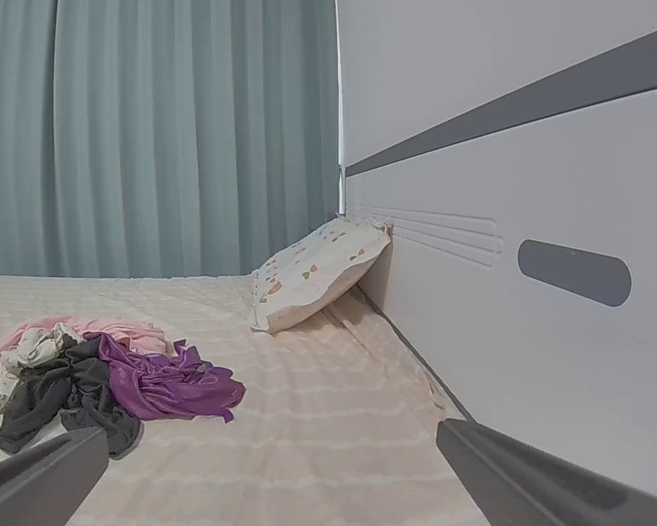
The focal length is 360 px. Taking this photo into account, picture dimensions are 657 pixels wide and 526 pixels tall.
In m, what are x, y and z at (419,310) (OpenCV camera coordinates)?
(0.181, 0.094, 0.719)

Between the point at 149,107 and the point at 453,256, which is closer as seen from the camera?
the point at 453,256

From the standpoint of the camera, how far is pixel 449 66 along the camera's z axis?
0.558 meters

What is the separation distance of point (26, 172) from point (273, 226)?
1.463 m

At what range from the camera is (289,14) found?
5.379ft

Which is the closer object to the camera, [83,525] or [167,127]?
[83,525]

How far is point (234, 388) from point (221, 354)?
0.190 metres

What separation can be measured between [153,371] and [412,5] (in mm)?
906

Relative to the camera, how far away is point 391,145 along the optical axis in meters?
0.931

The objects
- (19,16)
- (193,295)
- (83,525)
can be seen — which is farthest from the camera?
(19,16)

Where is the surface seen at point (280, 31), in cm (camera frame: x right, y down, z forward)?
(-21.2, -119.3, 165.4)

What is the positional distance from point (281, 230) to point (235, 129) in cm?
57.1

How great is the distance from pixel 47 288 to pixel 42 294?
0.094 meters

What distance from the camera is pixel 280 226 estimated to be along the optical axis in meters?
1.872

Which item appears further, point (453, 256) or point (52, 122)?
point (52, 122)

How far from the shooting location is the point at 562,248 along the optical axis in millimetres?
332

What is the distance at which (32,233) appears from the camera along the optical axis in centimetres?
162.4

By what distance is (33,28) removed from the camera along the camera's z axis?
1.408 meters

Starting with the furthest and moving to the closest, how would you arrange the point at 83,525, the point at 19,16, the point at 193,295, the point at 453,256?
the point at 19,16 → the point at 193,295 → the point at 453,256 → the point at 83,525

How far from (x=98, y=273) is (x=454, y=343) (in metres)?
1.859

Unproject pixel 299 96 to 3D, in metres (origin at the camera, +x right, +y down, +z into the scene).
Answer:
(-0.127, -0.848, 1.741)

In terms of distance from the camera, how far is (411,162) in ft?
2.479

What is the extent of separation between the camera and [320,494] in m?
0.383
